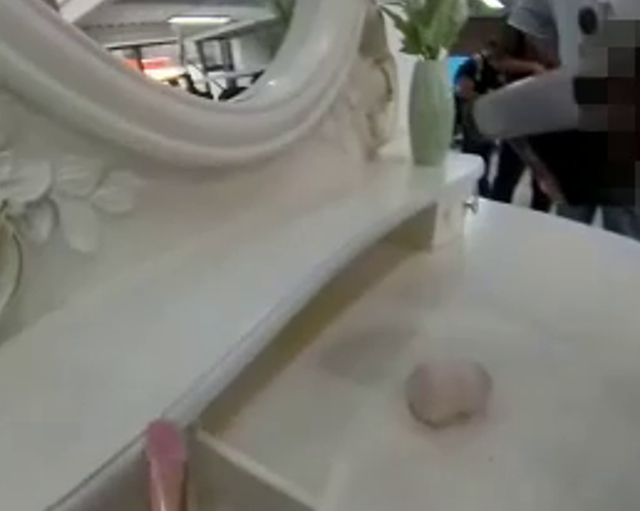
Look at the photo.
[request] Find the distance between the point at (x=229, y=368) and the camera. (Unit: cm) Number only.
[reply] 16.1
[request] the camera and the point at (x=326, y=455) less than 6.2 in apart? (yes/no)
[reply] no
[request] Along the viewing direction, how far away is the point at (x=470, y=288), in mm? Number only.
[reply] 420
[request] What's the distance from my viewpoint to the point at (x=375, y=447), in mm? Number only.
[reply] 223
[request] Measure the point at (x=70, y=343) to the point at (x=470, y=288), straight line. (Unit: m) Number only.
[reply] 0.385
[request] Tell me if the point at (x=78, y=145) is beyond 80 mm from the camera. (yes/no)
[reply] yes
